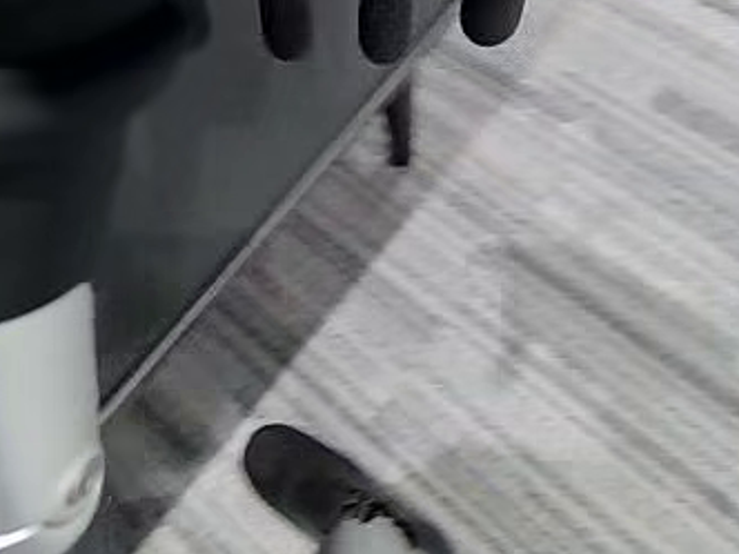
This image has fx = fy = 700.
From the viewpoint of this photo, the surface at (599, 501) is 0.56 m away.
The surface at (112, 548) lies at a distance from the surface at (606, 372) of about 0.43 m.
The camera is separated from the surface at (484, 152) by 0.65 m.
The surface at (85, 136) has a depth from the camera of 0.06 m.
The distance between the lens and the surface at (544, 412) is 0.58 m.
